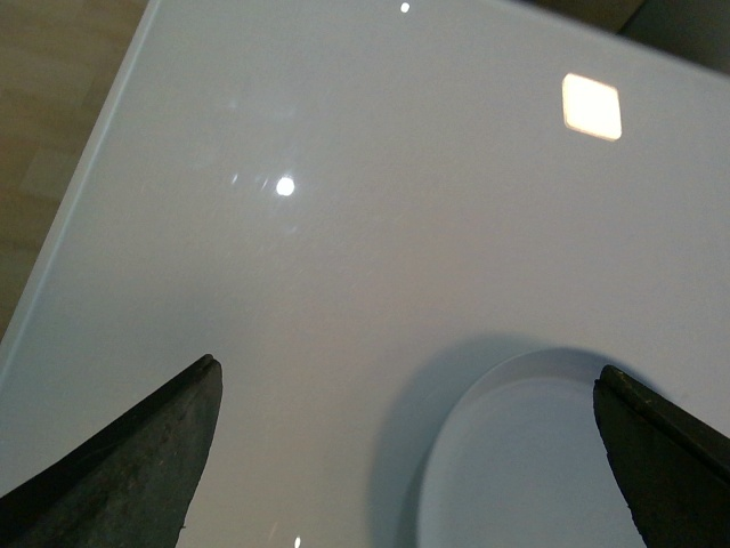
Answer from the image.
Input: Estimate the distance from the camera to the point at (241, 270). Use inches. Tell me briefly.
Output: Estimated at 11 inches.
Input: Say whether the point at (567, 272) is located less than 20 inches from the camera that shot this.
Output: yes
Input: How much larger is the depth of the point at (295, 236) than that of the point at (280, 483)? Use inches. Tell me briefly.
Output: 2 inches, approximately.
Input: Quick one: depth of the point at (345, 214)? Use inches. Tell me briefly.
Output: Roughly 12 inches.
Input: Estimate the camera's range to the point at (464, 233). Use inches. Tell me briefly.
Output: The point at (464, 233) sits about 13 inches away.
